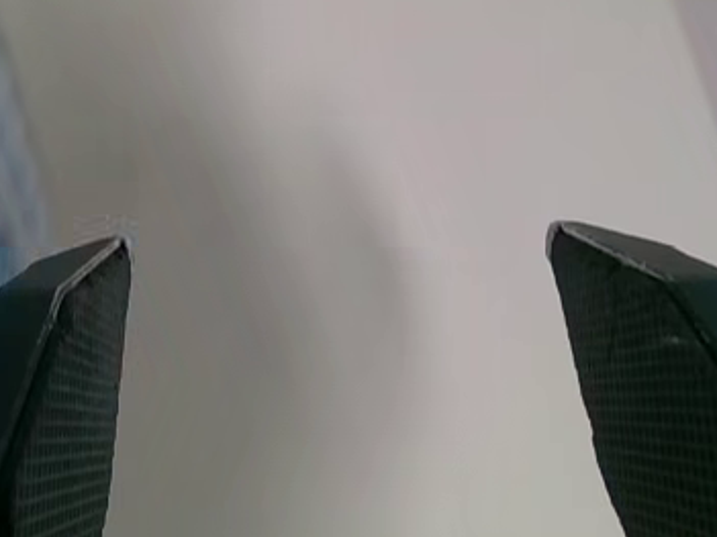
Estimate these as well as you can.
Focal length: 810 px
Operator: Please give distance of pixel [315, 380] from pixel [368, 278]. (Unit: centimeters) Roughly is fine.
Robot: 3 centimeters
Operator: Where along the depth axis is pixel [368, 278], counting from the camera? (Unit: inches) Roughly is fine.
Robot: 7 inches
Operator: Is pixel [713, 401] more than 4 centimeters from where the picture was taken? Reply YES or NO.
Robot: YES
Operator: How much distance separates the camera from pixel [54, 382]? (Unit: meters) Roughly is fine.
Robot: 0.07 meters
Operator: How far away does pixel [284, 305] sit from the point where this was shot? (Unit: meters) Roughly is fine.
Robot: 0.15 meters
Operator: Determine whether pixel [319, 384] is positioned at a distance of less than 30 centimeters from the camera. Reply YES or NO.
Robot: YES
